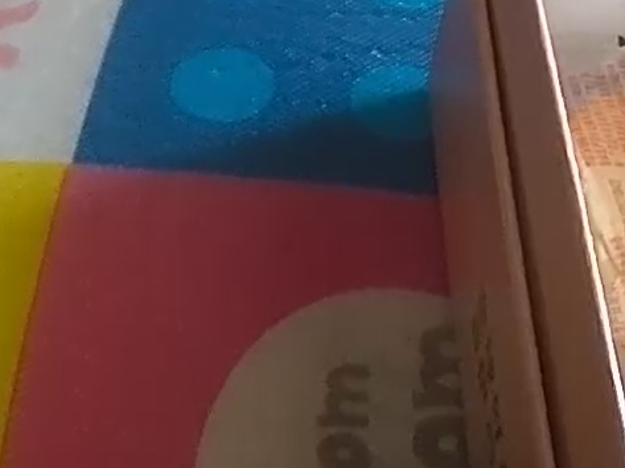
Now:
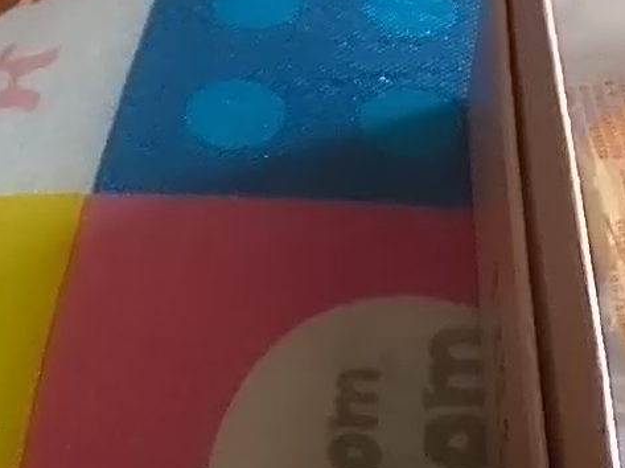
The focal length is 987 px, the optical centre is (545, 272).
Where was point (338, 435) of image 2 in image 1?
[328, 435]
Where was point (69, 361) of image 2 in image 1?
[50, 347]
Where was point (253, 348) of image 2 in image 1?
[240, 339]
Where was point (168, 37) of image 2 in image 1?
out of view
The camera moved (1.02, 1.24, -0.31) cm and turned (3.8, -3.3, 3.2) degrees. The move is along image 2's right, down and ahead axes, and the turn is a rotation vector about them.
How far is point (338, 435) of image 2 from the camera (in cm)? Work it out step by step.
Same point in image 1: (328, 435)
Lens distortion: small
With the camera's turn undone = (328, 435) rotated by (-3.8, 3.3, -3.2) degrees = (396, 511)
Shift in y = 511 - 435 = 76 px
Pixels from centre = 511 - 272 = 239 px
Depth = (focal length * move down - pixels from centre * move ahead) / shift = (987 * 1.24 - 239 * (-0.31)) / 76 = (1223.88 - (-74.09)) / 76 = 1297.97 / 76 = 17.1 cm
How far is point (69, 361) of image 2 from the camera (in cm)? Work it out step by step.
Same point in image 1: (50, 347)
Lens distortion: too large to triangulate
Depth by eye: about 16.9 cm
